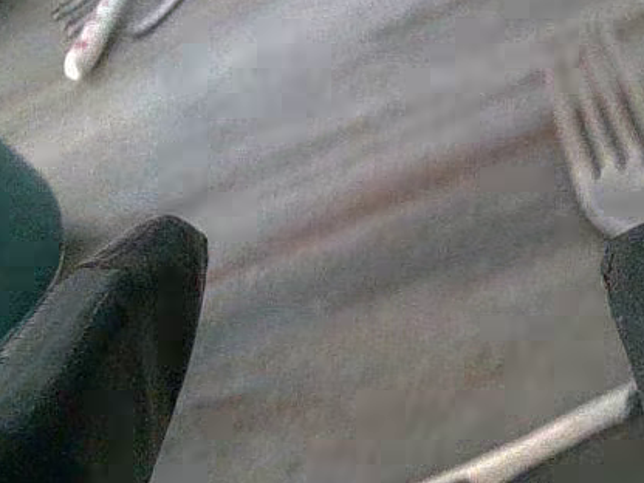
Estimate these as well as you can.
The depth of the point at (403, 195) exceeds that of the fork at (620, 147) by 2.2 cm.
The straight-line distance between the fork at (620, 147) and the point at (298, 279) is 8.5 cm.
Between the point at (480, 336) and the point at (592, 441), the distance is 3.0 cm.
